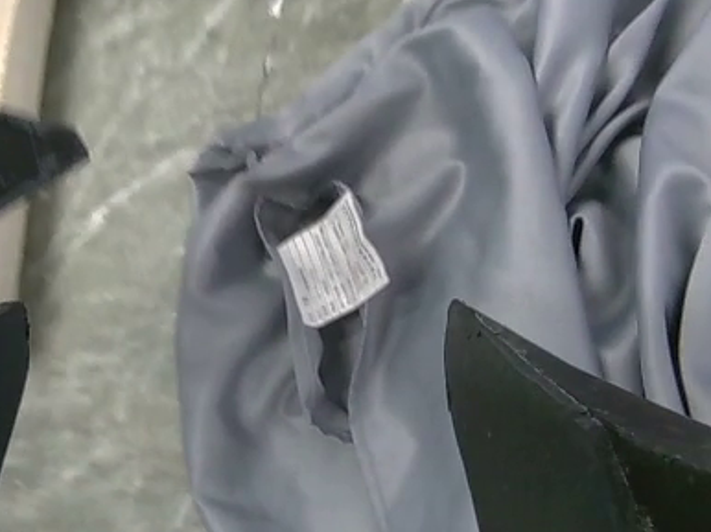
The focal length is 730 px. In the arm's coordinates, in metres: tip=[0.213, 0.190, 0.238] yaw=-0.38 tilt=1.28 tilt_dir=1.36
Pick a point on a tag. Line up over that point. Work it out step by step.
Tag: pixel (336, 267)
Spot straight below the gripper: (487, 431)
Error right in the picture ≈ -0.058 m
Error up in the picture ≈ 0.079 m
Picture right, in the arm's axes = (cos(yaw), sin(yaw)) = (cos(-0.38), sin(-0.38)) = (0.929, -0.371)
Picture up, in the arm's axes = (-sin(yaw), cos(yaw)) = (0.371, 0.929)
Move = error right × picture right + error up × picture up = -0.058 × (0.929, -0.371) + 0.079 × (0.371, 0.929) = (-0.025, 0.095) m
Target = tip + move = (0.213, 0.190) + (-0.025, 0.095) = (0.188, 0.285) m
Distance to move = √((-0.025)² + 0.095²) = 0.098 m
Lined up already (within 0.02 m)? 0.098 ≥ 0.02, so no
